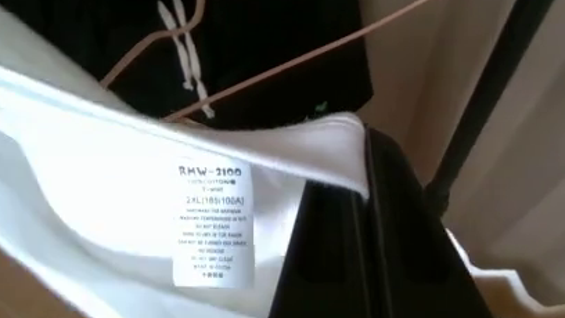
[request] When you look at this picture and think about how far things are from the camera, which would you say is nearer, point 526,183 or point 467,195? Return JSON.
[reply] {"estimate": "point 526,183"}
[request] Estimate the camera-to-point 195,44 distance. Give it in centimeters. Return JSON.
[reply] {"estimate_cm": 54.0}
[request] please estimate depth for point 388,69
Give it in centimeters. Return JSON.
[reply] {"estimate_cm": 90.7}
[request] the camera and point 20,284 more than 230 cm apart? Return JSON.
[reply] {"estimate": false}
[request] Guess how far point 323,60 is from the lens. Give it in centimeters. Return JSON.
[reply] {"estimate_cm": 65.7}
